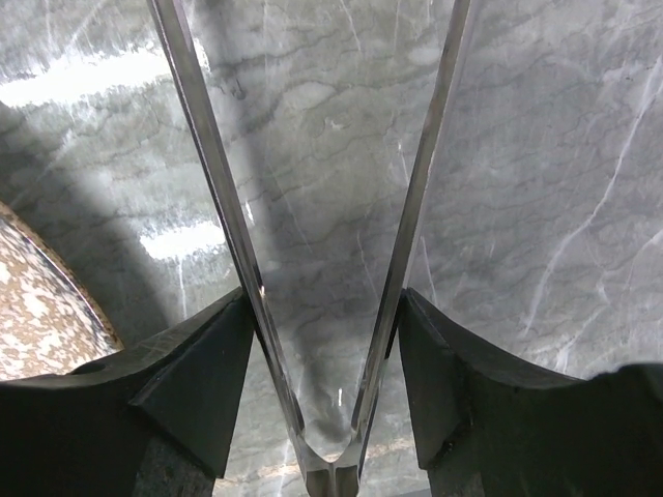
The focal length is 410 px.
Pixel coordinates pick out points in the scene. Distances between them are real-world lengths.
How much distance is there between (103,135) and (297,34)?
72mm

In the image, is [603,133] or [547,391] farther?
[603,133]

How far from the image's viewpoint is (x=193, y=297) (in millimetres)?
155

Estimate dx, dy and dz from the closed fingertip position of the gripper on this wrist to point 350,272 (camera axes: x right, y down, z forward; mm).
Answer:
(10, -8, 6)

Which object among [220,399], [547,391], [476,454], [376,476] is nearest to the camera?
[547,391]

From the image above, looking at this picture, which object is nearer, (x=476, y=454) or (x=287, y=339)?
(x=476, y=454)

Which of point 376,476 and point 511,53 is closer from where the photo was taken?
point 511,53

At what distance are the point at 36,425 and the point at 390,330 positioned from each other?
0.412 feet

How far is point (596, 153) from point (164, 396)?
0.156 m

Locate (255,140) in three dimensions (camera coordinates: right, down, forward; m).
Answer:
(-0.028, -0.036, 0.137)

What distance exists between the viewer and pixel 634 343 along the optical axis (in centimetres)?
17.5

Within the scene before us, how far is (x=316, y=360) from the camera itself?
0.169 metres

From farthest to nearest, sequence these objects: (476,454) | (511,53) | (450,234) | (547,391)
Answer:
(450,234), (511,53), (476,454), (547,391)

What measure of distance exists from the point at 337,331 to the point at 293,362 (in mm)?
23

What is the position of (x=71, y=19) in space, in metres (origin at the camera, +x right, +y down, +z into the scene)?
(-0.081, -0.069, 0.121)

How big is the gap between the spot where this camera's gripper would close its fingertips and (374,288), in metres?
0.021

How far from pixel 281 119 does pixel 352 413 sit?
0.415 ft

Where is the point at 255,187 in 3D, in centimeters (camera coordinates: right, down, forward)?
(-2.9, -2.0, 14.2)

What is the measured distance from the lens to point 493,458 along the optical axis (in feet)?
0.202

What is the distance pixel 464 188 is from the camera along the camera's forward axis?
14.7cm

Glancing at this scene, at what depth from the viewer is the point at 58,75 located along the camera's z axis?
0.415 feet

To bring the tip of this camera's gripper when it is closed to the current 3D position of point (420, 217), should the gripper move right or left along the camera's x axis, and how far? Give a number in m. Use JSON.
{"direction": "right", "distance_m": 0.035}

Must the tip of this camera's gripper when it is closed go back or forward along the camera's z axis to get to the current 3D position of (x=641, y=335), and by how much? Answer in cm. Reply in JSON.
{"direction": "forward", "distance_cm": 2.5}

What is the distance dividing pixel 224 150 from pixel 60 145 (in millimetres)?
54

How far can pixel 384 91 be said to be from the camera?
0.439 ft

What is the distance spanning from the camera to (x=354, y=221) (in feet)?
0.488

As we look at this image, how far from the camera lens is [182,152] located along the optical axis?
137mm
